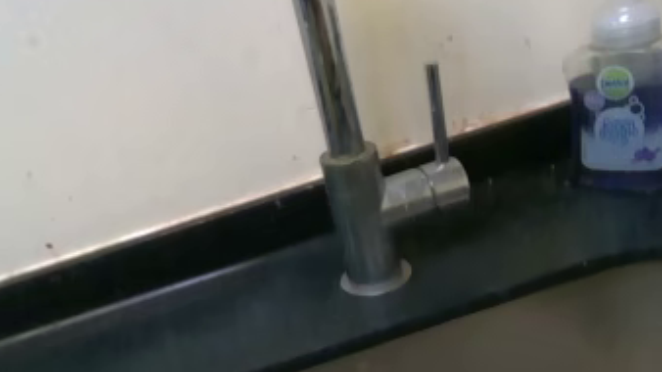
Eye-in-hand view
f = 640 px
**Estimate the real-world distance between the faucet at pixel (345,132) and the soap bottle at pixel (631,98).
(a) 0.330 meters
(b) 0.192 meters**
b

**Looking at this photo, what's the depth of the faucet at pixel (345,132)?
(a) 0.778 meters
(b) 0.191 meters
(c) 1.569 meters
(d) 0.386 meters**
d

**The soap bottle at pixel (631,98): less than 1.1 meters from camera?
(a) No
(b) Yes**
b

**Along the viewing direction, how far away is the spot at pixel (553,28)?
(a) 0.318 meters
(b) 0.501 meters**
b

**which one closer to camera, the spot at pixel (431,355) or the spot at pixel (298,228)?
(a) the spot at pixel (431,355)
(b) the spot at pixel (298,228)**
a

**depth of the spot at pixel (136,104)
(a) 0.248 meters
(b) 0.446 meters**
b

